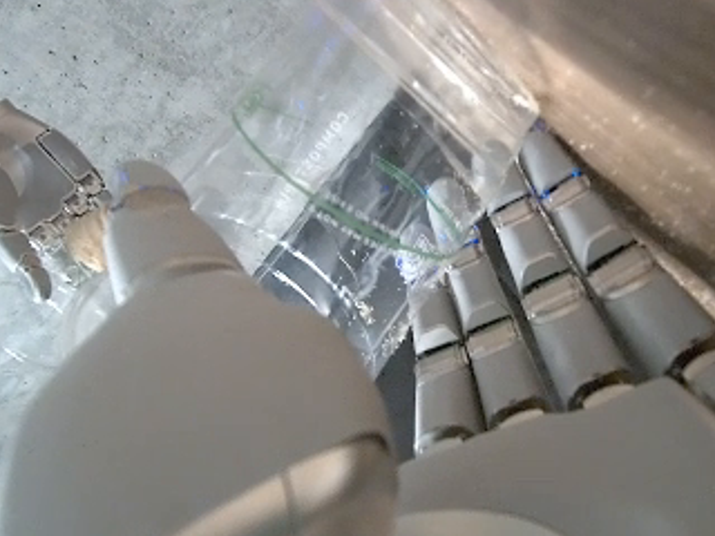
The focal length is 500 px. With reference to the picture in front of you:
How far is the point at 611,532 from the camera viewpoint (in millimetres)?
51

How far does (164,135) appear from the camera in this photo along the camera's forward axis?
100.6cm

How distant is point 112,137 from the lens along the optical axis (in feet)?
3.233

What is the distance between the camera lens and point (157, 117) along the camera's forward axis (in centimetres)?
98.7

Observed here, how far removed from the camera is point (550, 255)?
107mm

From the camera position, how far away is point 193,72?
964 millimetres

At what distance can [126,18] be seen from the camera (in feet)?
2.946
